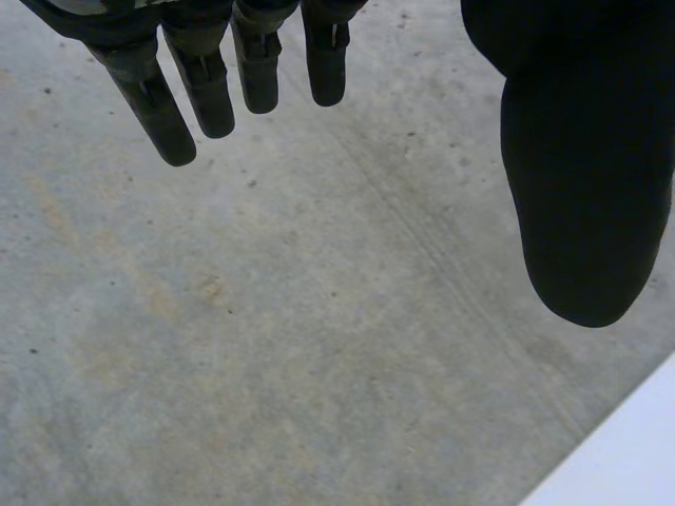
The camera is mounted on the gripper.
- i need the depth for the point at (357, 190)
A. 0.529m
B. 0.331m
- A.
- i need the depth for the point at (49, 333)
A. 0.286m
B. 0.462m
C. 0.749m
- B.
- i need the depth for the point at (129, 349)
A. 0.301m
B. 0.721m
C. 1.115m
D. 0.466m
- D.
